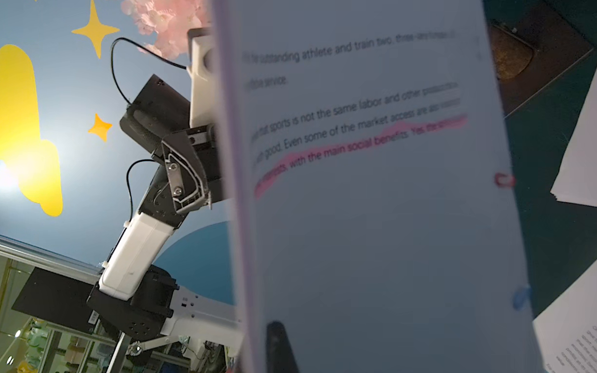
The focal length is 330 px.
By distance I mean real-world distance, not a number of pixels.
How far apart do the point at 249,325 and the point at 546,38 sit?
598 millimetres

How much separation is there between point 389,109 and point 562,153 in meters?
0.413

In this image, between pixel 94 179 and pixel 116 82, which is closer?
pixel 116 82

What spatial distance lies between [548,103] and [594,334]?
0.265 meters

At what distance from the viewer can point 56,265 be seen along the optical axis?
0.842 m

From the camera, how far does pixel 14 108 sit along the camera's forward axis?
68.5cm

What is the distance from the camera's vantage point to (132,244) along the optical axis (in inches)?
18.24

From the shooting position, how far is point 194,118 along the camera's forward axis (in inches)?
12.92

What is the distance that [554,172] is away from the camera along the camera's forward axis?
43.9 centimetres

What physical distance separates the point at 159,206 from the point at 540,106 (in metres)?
0.529

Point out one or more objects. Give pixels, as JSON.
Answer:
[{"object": "sheet", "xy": [372, 240]}]

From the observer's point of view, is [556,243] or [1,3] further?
[1,3]

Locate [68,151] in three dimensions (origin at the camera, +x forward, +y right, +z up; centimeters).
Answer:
(74.7, -57.4, 8.1)

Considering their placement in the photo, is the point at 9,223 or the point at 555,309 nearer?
the point at 555,309

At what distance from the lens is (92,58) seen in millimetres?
675

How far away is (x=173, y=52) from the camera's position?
0.393m

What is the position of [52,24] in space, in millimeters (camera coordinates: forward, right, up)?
(634, -543, 333)

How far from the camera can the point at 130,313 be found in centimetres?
51.8
